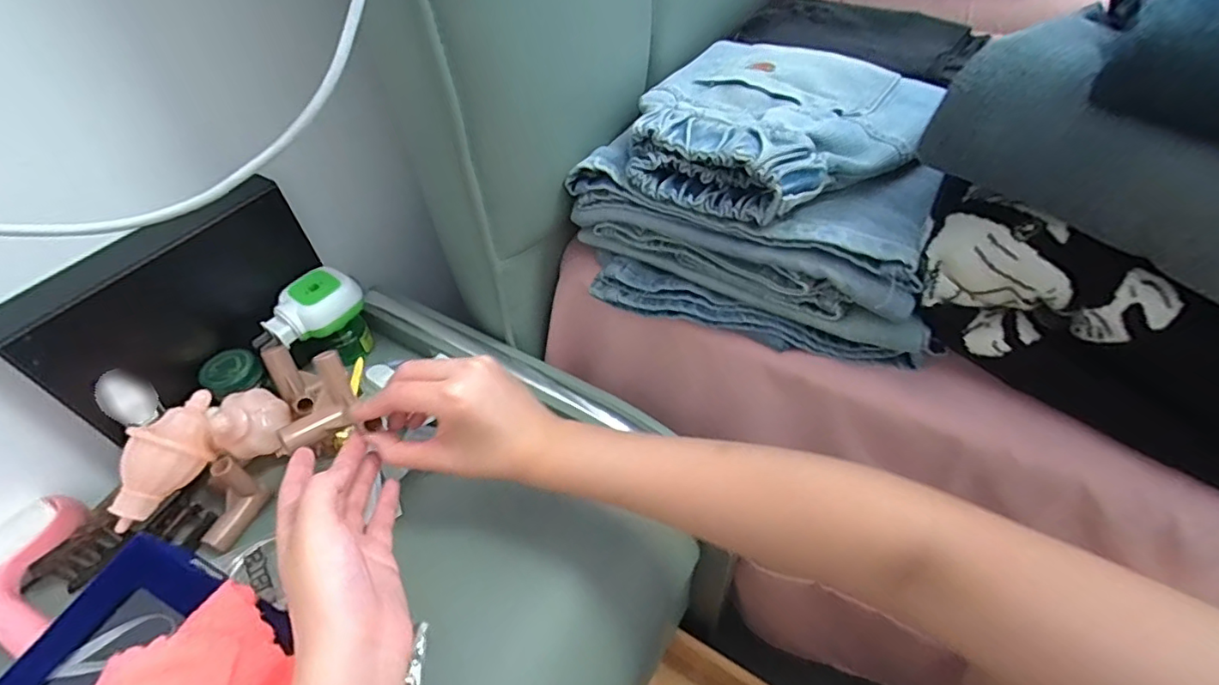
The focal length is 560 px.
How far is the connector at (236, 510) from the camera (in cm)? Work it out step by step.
Edges: (252, 476), (201, 543)
True span ≈ 6.1 cm
Span in the image = √((252 - 201)² + (543 - 476)²) = 84 px
Distance from the camera = focal length × true span / span in the image = 560 × 6.1 / 84 = 40.7 cm
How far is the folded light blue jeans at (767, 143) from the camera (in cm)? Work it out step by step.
Edges: (640, 97), (913, 159)
True span ≈ 20.6 cm
Span in the image = √((913 - 640)² + (159 - 97)²) = 280 px
Distance from the camera = focal length × true span / span in the image = 560 × 20.6 / 280 = 41.2 cm
